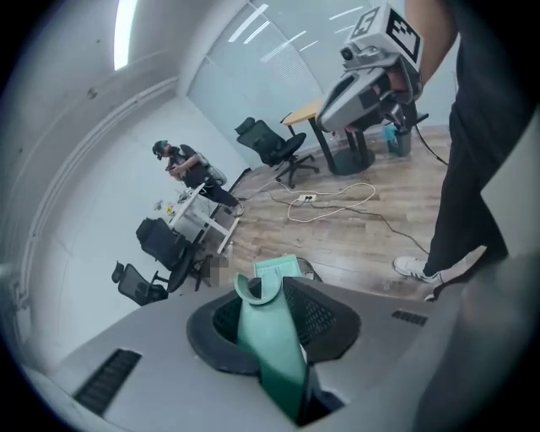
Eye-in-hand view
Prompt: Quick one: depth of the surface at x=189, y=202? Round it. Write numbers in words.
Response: one hundred twenty-six centimetres

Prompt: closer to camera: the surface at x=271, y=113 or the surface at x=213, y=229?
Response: the surface at x=271, y=113

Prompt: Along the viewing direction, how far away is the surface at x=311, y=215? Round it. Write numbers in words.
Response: one hundred seventeen centimetres

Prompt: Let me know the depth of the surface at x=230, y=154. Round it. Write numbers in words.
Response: two hundred eighty-one centimetres

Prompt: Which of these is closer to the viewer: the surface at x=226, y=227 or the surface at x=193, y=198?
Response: the surface at x=193, y=198

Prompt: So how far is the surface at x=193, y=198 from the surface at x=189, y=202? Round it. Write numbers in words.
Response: seven centimetres

